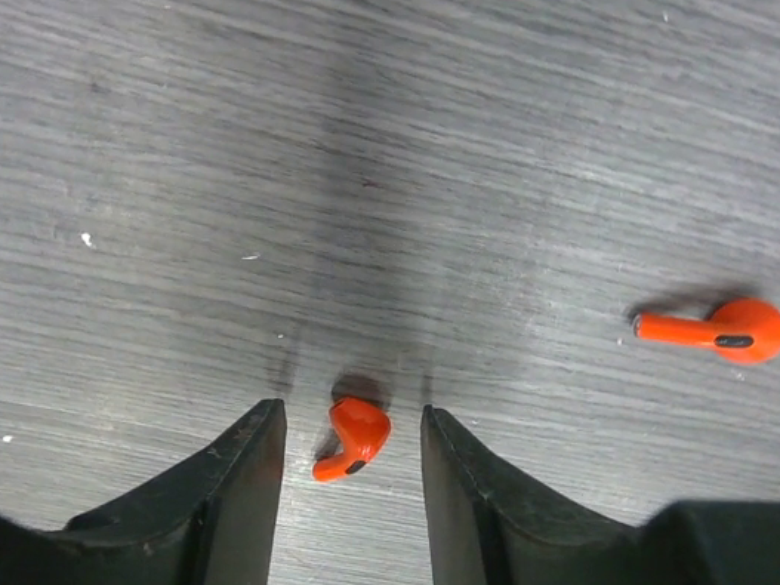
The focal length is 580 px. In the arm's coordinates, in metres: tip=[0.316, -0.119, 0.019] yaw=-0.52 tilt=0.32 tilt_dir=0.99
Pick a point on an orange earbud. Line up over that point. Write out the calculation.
Orange earbud: at (748, 331)
Spot straight below the gripper: (349, 413)
Gap right in the picture ≈ 0.087 m
Gap up in the picture ≈ 0.030 m
Picture right, in the arm's axes = (cos(yaw), sin(yaw)) = (cos(-0.52), sin(-0.52)) = (0.868, -0.497)
Picture up, in the arm's axes = (-sin(yaw), cos(yaw)) = (0.497, 0.868)
Move = gap right * picture right + gap up * picture up = 0.087 * (0.868, -0.497) + 0.030 * (0.497, 0.868) = (0.090, -0.017) m
Target = tip + move = (0.316, -0.119) + (0.090, -0.017) = (0.406, -0.136) m
Length of the move = sqrt(0.090^2 + (-0.017)^2) = 0.092 m
Lined up already (within 0.02 m)? 0.092 >= 0.02, so no
